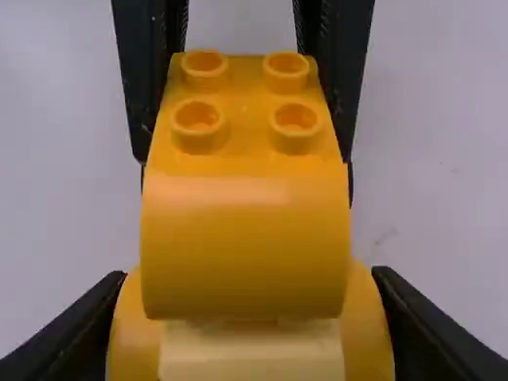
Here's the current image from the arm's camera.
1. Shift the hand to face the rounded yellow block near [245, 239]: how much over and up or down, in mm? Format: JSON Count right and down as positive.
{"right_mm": -1, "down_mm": -35}
